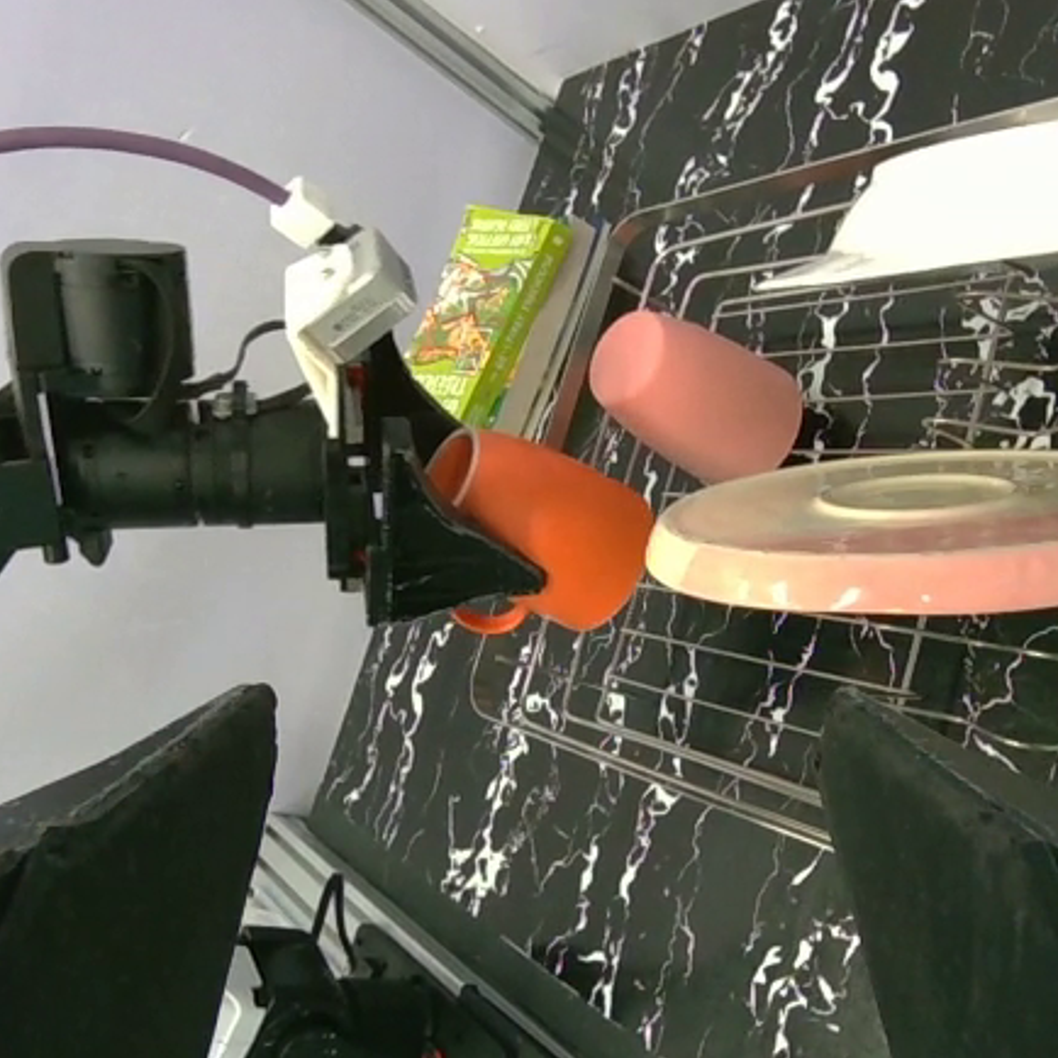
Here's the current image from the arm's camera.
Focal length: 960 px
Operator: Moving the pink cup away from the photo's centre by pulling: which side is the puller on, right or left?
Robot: Right
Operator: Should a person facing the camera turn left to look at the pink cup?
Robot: Yes
